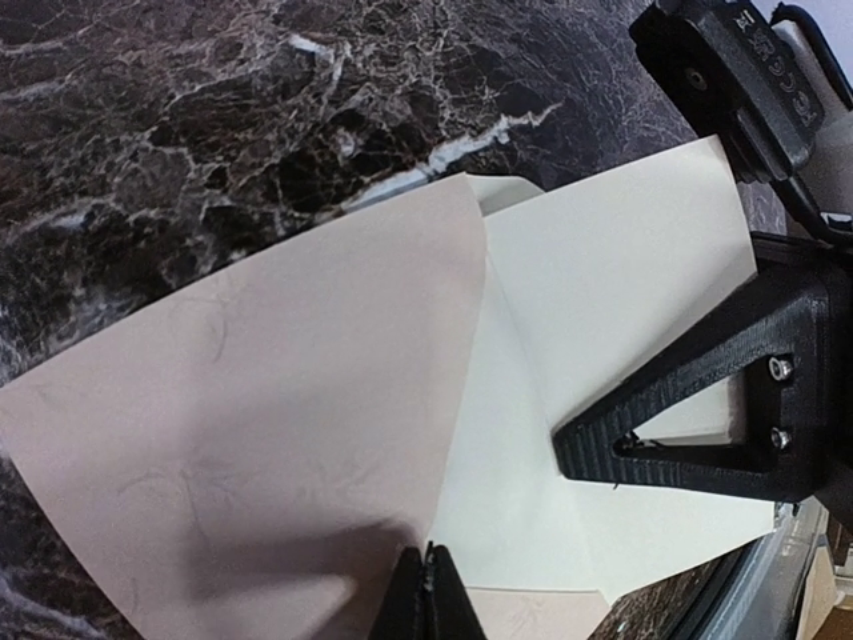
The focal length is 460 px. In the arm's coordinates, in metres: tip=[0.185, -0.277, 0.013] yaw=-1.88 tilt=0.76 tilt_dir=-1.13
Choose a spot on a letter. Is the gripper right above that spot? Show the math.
Letter: at (240, 442)
Spot straight below the gripper: (417, 559)
Offset right in the picture ≈ -0.037 m
Offset up in the picture ≈ 0.031 m
Picture right, in the arm's axes = (cos(yaw), sin(yaw)) = (cos(-1.88), sin(-1.88)) = (-0.304, -0.953)
Picture up, in the arm's axes = (-sin(yaw), cos(yaw)) = (0.953, -0.304)
Move = offset right · picture right + offset up · picture up = -0.037 · (-0.304, -0.953) + 0.031 · (0.953, -0.304) = (0.041, 0.026) m
New position = tip + move = (0.185, -0.277) + (0.041, 0.026) = (0.226, -0.251) m
Length of the move = √(0.041² + 0.026²) = 0.049 m
Lined up (within 0.02 m)? 0.049 ≥ 0.02, so no
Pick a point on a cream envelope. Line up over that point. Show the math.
Cream envelope: at (601, 320)
Spot straight below the gripper: (417, 559)
Offset right in the picture ≈ 0.045 m
Offset up in the picture ≈ 0.054 m
Picture right, in the arm's axes = (cos(yaw), sin(yaw)) = (cos(-1.88), sin(-1.88)) = (-0.304, -0.953)
Picture up, in the arm's axes = (-sin(yaw), cos(yaw)) = (0.953, -0.304)
Move = offset right · picture right + offset up · picture up = 0.045 · (-0.304, -0.953) + 0.054 · (0.953, -0.304) = (0.038, -0.059) m
New position = tip + move = (0.185, -0.277) + (0.038, -0.059) = (0.223, -0.336) m
Length of the move = √(0.038² + (-0.059)²) = 0.070 m
Already lined up (within 0.02 m)? 0.070 ≥ 0.02, so no
